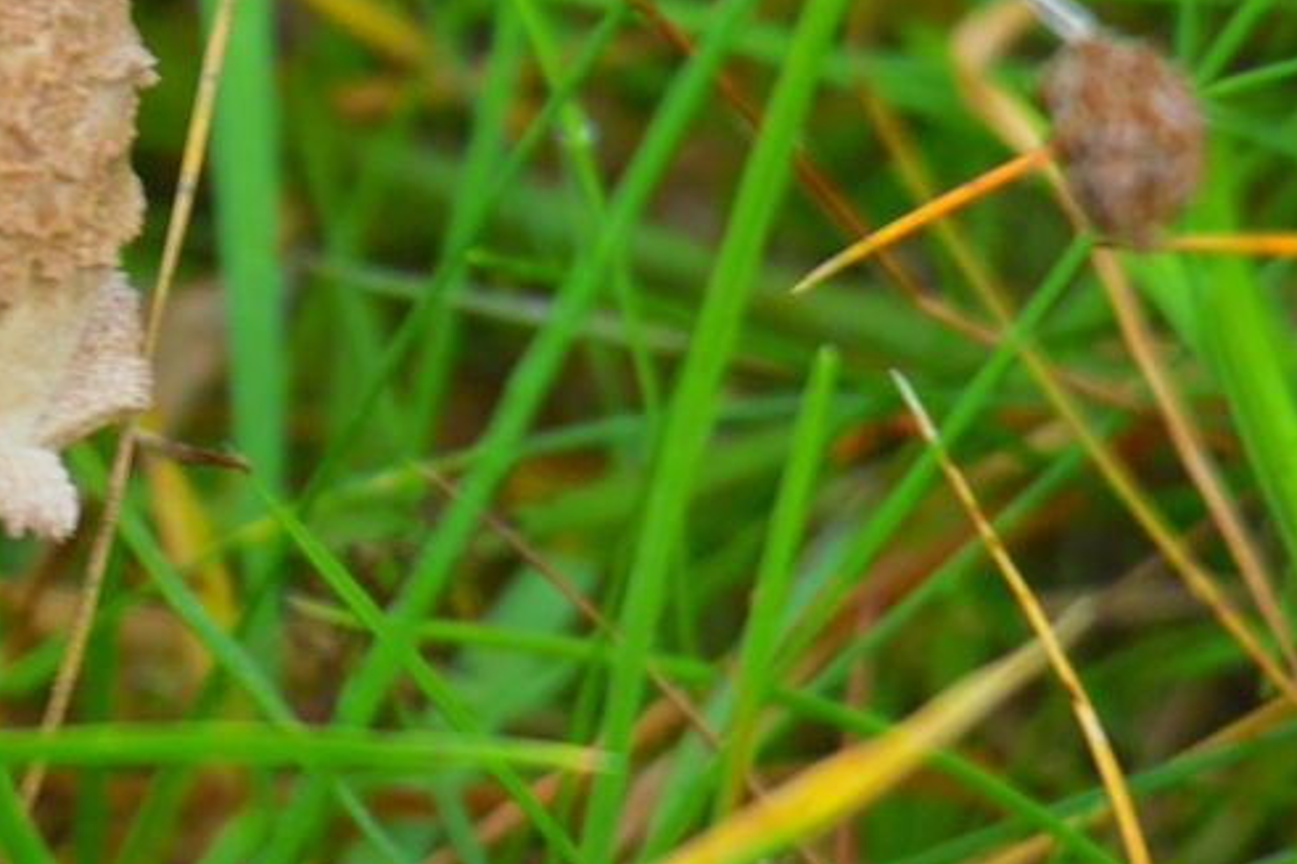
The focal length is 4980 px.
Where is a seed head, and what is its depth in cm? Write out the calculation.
Location: (1123, 133)
Edge pixels: (1094, 35), (1153, 233)
Size in the image = √((1153 − 1094)² + (233 − 35)²) = 207 px
Actual size ≈ 1.3 cm
Depth = focal length × actual size ÷ size in the image = 4980 × 1.3 ÷ 207 = 31.3 cm
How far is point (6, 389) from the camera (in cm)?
34.4
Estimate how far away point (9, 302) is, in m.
0.338
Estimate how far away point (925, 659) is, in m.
0.473
